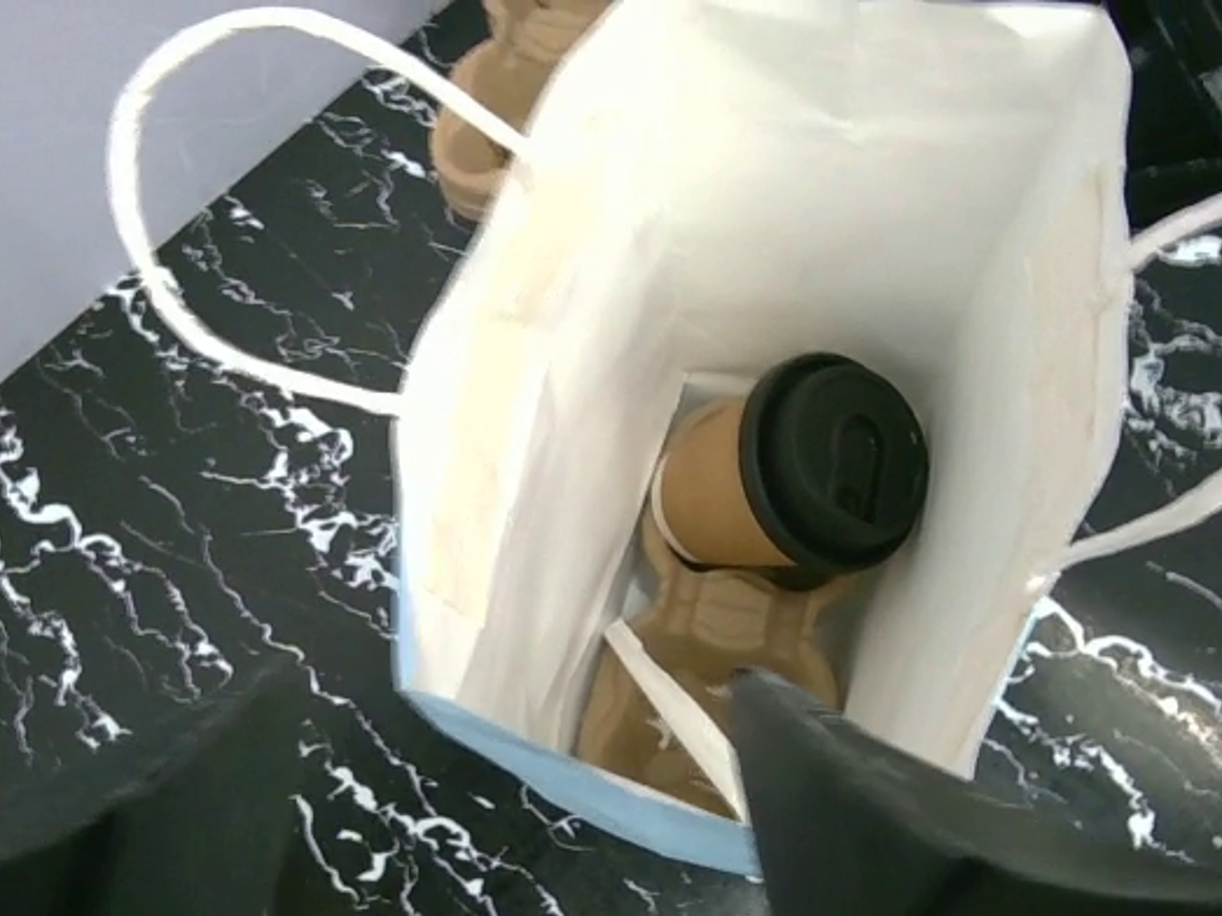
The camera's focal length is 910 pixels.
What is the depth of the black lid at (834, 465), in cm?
36.1
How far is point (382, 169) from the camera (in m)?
0.580
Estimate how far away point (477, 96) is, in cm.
50.5
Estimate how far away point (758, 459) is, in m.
0.342
